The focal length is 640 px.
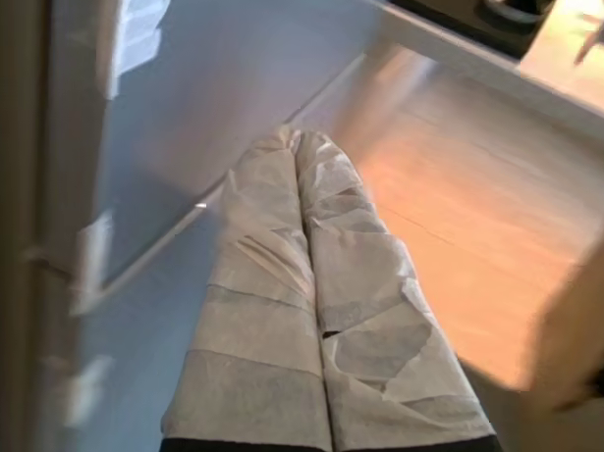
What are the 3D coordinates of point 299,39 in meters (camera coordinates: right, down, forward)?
(-0.006, -0.181, 0.616)

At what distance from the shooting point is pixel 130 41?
0.342 metres

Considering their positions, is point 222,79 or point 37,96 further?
point 222,79

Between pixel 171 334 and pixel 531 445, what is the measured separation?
0.998 meters

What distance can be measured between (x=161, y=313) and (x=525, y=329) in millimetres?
1332

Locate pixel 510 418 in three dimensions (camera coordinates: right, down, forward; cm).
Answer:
(46.0, 43.3, 154.9)

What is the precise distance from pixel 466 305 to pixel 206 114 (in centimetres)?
138.8

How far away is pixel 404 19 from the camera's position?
3.084ft

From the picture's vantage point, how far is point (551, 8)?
1.070m

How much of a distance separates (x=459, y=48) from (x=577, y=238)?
136.1 cm

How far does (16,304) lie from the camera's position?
536 millimetres

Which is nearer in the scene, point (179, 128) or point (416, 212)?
point (179, 128)

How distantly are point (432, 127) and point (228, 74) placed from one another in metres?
1.918

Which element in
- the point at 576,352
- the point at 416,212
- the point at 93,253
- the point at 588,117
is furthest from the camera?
the point at 416,212

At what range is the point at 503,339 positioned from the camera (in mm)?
1717

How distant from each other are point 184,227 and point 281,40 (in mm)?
193

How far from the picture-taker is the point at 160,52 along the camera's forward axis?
1.248ft

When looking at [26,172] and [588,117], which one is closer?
[26,172]

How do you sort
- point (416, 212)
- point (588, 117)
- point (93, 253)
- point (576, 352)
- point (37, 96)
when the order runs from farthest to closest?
point (416, 212) > point (576, 352) > point (588, 117) > point (93, 253) > point (37, 96)

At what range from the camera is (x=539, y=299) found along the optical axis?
185.9 centimetres

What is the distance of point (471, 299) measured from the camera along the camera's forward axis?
1783mm

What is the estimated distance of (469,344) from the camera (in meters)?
1.663

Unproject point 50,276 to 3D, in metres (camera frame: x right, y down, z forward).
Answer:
(-0.204, 0.041, 0.502)
